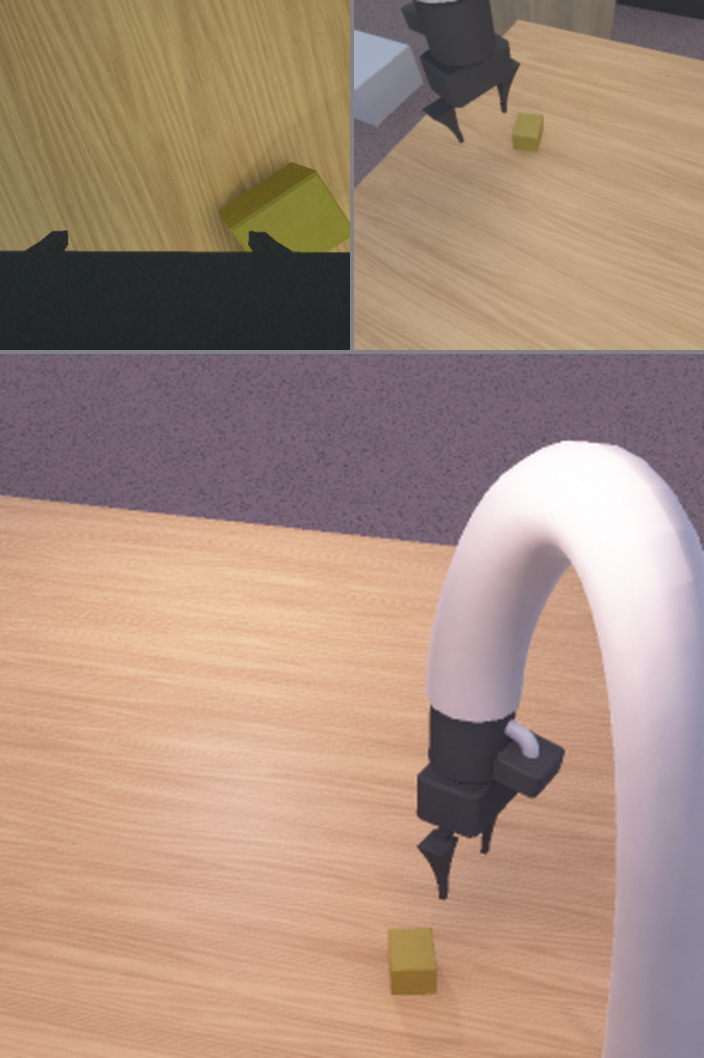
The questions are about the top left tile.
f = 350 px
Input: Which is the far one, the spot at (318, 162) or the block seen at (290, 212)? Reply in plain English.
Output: Out of the spot at (318, 162) and the block seen at (290, 212), the one further from the camera is the spot at (318, 162).
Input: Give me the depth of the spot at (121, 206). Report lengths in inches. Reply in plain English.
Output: The distance between the lens and the spot at (121, 206) is 8.0 in.
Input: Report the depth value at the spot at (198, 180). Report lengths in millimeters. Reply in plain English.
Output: The spot at (198, 180) sits 203 mm from the camera.
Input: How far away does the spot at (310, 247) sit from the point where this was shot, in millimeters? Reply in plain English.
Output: The estimated depth of the spot at (310, 247) from the camera is 180 mm.
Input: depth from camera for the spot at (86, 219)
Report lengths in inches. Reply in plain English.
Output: The range from the camera to the spot at (86, 219) is 8.0 in.
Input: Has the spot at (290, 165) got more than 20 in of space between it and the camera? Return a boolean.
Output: False
